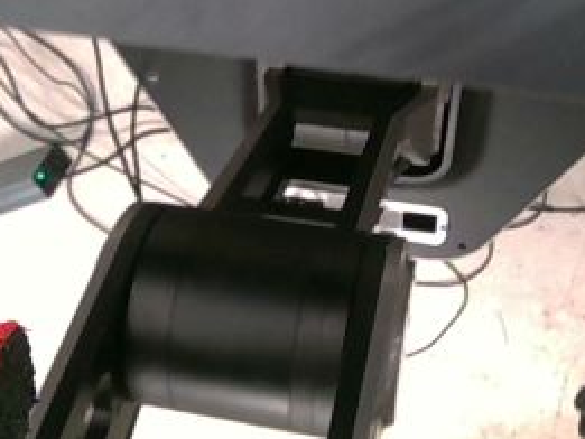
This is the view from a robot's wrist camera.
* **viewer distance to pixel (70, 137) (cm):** 144.5
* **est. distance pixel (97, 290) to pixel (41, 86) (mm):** 974
